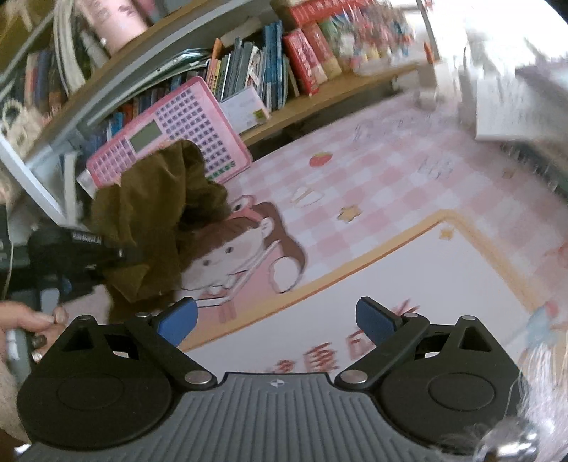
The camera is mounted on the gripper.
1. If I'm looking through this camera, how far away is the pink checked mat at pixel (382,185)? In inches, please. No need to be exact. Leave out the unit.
11
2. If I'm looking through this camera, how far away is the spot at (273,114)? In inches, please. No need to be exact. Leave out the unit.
20
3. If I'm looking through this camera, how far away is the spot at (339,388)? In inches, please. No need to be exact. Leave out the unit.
2
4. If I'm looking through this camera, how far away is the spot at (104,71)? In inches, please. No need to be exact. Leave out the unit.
13
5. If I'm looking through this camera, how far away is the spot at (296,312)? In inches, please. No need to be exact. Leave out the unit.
9
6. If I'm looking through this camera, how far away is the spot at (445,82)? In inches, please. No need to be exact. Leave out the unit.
13
